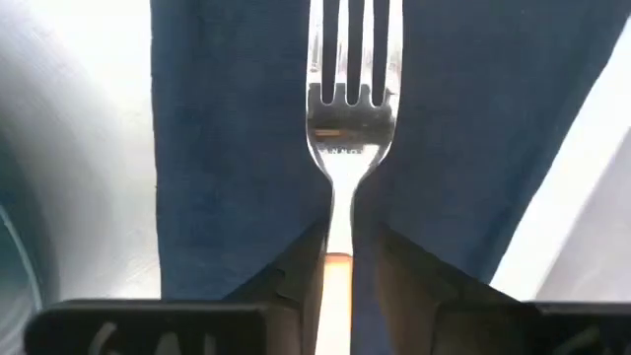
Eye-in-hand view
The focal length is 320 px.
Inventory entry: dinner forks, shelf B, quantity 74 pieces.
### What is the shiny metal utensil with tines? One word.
Fork

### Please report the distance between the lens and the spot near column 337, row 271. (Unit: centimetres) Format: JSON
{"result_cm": 11.1}

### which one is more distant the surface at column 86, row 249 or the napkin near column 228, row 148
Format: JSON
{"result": "surface at column 86, row 249"}

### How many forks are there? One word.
One

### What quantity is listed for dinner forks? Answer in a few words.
74 pieces

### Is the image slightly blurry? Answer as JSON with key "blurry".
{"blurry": true}

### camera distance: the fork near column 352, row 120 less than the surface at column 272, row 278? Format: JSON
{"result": false}

